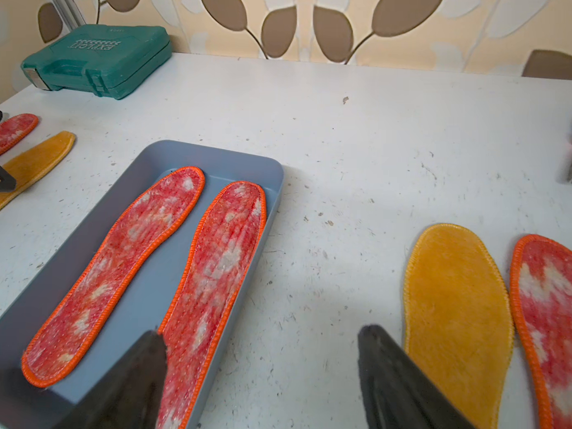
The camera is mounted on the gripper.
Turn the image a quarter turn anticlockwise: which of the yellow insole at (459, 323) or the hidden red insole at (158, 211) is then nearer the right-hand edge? the yellow insole
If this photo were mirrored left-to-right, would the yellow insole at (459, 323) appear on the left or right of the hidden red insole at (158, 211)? left
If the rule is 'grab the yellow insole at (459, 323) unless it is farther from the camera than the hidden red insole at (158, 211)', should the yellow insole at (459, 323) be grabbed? yes
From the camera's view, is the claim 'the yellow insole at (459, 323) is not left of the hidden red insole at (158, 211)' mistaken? no
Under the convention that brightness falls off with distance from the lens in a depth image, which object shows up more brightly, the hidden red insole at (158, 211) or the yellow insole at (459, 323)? the yellow insole
